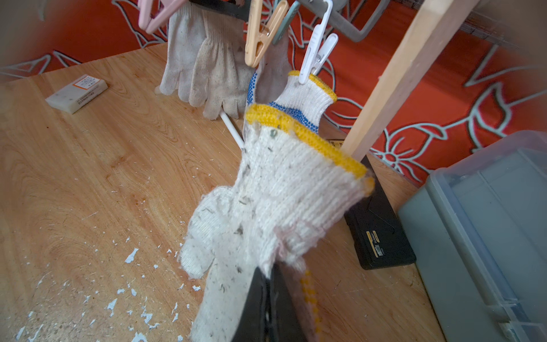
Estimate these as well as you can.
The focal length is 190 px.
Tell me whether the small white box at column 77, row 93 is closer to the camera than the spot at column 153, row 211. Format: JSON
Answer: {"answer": false}
